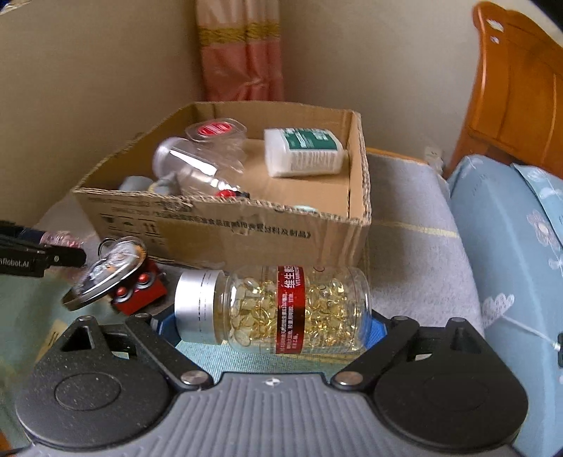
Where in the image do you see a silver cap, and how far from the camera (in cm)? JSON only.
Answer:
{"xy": [197, 306], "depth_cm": 10.5}

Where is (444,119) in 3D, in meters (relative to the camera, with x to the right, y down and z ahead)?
(0.673, -0.481, 0.790)

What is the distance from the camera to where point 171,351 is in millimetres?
69

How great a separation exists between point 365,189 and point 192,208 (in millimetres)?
122

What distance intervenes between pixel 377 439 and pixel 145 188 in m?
0.248

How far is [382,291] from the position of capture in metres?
0.208

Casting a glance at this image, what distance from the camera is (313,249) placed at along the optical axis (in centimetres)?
17.3

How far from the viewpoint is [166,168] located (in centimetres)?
24.7

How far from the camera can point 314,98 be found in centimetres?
91.2

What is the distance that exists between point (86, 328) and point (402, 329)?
0.112 m

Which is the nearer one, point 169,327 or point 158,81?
point 169,327

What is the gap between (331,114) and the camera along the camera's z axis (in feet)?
1.074

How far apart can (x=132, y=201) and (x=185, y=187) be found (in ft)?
0.221

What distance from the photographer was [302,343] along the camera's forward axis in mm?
109

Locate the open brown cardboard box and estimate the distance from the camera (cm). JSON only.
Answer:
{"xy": [246, 232], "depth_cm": 17.5}

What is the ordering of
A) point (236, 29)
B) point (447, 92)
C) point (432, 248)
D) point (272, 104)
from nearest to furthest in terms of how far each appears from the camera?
point (432, 248) → point (272, 104) → point (236, 29) → point (447, 92)

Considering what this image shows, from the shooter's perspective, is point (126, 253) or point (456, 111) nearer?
point (126, 253)

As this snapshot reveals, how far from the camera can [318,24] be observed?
690 millimetres

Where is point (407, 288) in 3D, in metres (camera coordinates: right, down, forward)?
(0.118, 0.042, 0.210)
